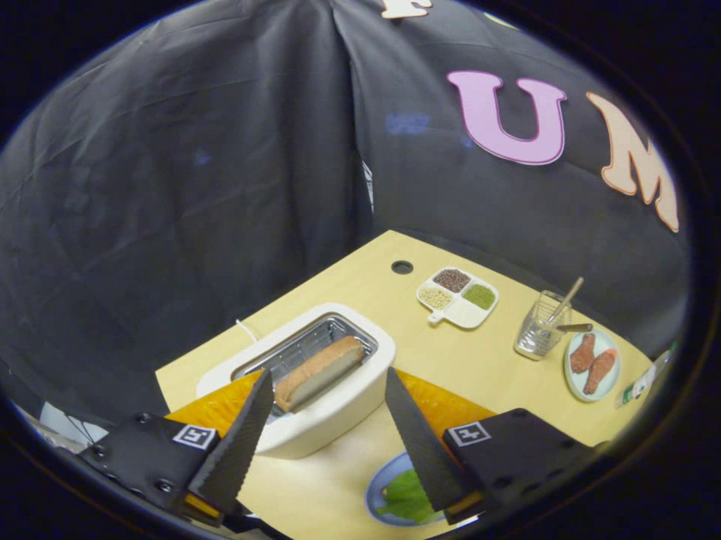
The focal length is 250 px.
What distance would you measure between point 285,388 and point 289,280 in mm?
700

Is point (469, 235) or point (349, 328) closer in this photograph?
point (349, 328)

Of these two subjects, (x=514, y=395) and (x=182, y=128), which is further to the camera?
(x=182, y=128)

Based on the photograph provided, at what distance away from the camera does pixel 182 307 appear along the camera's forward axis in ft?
1.984

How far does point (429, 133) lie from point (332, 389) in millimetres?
731

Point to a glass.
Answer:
(541, 331)

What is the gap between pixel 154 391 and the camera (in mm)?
590

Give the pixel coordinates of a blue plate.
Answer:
[376,491]

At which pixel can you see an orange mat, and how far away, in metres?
[441, 406], 0.094 metres

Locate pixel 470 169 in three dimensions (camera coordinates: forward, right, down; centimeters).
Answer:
(57.6, 30.7, -31.7)

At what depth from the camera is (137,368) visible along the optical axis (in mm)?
528

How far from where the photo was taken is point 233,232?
638 millimetres

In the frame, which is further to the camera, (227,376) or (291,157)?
(291,157)

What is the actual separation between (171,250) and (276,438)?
24.77 inches

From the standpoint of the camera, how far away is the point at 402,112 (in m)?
0.589

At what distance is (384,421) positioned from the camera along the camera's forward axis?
1.001ft

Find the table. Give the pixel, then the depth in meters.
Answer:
(366,285), 0.580 meters

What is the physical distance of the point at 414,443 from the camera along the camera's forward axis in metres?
0.079

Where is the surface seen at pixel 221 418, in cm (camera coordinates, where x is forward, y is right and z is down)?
(7.3, -5.7, 7.2)

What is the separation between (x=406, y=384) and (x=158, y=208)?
69.1cm

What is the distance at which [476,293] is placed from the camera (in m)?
0.509
